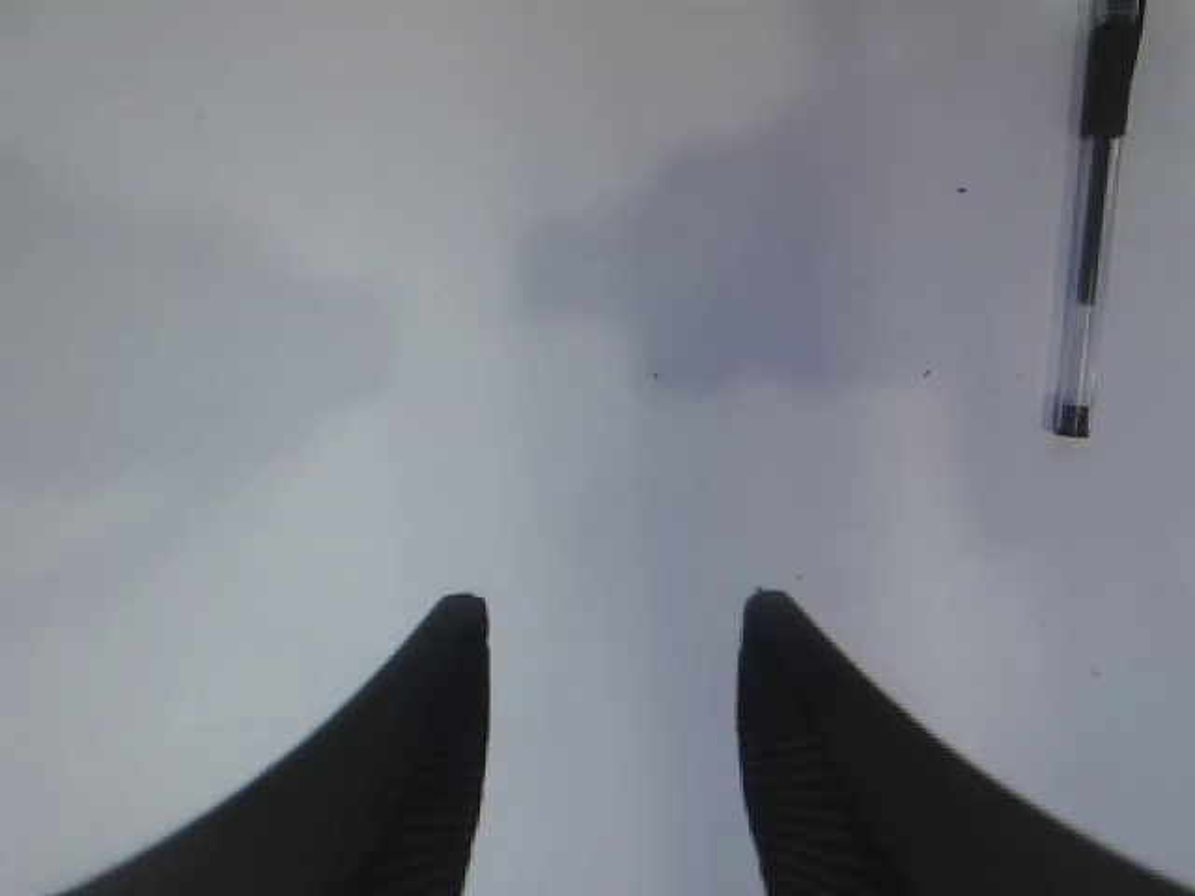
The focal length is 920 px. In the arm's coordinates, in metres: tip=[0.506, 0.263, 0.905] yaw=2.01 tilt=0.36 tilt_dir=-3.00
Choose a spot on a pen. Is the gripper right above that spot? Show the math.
Pen: at (1096, 176)
Where the gripper would land: (554, 524)
Offset right in the image ≈ 0.152 m
Offset up in the image ≈ 0.098 m
Image right, in the arm's axes = (cos(yaw), sin(yaw)) = (cos(2.01), sin(2.01)) = (-0.425, 0.905)
Image up, in the arm's axes = (-sin(yaw), cos(yaw)) = (-0.905, -0.425)
Move = offset right * image right + offset up * image up = 0.152 * (-0.425, 0.905) + 0.098 * (-0.905, -0.425) = (-0.153, 0.096) m
Target = tip + move = (0.506, 0.263) + (-0.153, 0.096) = (0.353, 0.359) m
Length of the move = sqrt((-0.153)^2 + 0.096^2) = 0.181 m
Lined up (within 0.02 m)? 0.181 >= 0.02, so no
